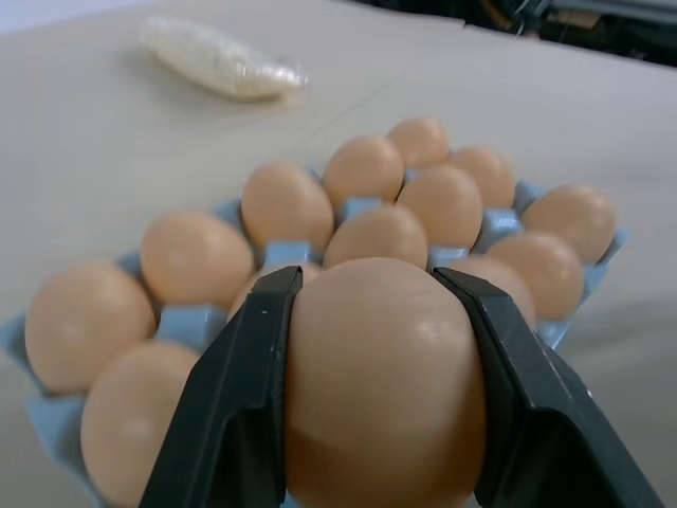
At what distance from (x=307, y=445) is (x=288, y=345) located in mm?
16

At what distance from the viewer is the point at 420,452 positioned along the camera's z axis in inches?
2.51

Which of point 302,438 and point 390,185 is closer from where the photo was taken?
point 302,438

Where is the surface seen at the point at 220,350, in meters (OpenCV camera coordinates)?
(-0.019, 0.016, 0.068)

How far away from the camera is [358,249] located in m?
0.164

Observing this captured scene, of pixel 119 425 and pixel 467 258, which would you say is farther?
pixel 467 258

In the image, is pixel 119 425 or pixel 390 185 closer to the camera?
pixel 119 425

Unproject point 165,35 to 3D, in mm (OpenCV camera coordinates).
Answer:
(-157, -203, 383)

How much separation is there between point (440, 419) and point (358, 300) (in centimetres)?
2.4

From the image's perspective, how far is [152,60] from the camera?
425 millimetres

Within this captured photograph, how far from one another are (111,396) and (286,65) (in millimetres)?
317

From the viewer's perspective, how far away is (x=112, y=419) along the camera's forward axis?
0.358 feet

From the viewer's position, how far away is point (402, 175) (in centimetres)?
21.8

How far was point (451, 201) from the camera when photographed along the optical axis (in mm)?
188

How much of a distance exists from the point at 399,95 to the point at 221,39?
0.170 m

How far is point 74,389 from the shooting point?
12.9cm

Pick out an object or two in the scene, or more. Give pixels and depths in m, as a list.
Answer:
- loose eggs (383, 386): 0.065 m

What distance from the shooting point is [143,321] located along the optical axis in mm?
142
